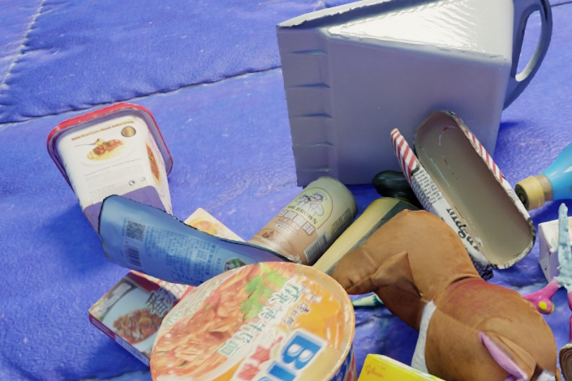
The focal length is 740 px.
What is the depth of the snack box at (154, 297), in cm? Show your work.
Endpoints: (210, 214), (115, 341)
Real size ~ 15.1 cm
Size in the image = sqrt((210 - 115)**2 + (341 - 214)**2) = 159 px
Depth = focal length * real size / size in the image = 740 * 15.1 / 159 = 70.3 cm
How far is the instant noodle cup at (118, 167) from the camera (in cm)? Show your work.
Endpoints: (133, 103), (169, 213)
Real size ~ 12.6 cm
Size in the image = sqrt((169 - 133)**2 + (213 - 103)**2) = 116 px
Depth = focal length * real size / size in the image = 740 * 12.6 / 116 = 80.4 cm
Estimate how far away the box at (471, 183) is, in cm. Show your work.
Endpoints: (420, 124), (517, 262)
Real size ~ 15.3 cm
Size in the image = sqrt((517 - 420)**2 + (262 - 124)**2) = 169 px
Depth = focal length * real size / size in the image = 740 * 15.3 / 169 = 67.0 cm
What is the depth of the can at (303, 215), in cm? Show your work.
Endpoints: (277, 253), (347, 188)
Real size ~ 9.3 cm
Size in the image = sqrt((347 - 277)**2 + (253 - 188)**2) = 96 px
Depth = focal length * real size / size in the image = 740 * 9.3 / 96 = 71.7 cm
